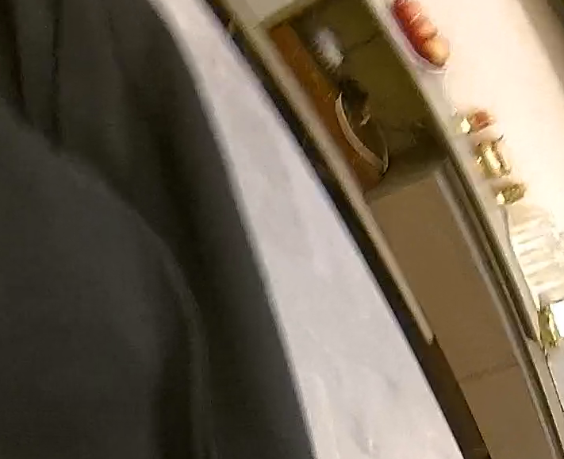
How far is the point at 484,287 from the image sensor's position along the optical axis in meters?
1.484

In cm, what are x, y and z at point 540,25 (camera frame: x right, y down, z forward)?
(73.2, -60.4, 151.3)

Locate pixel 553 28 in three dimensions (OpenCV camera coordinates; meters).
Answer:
(0.767, -0.600, 1.502)

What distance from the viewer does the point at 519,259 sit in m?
1.624

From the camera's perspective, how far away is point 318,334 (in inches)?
16.09

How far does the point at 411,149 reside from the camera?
1.597m

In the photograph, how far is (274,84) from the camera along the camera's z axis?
5.006 feet

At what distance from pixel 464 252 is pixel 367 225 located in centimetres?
25.6

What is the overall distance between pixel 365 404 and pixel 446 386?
4.428 ft

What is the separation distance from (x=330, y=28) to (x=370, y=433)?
4.340 feet

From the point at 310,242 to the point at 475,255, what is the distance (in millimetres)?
1108

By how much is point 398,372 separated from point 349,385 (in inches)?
4.00

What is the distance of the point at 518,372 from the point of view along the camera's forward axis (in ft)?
5.076

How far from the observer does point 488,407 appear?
1.624 metres

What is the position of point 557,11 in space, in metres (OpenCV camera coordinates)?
(0.753, -0.627, 1.436)

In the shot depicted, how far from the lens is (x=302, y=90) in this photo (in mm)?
1457

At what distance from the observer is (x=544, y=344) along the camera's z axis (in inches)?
67.00

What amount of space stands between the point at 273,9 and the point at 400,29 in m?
0.351
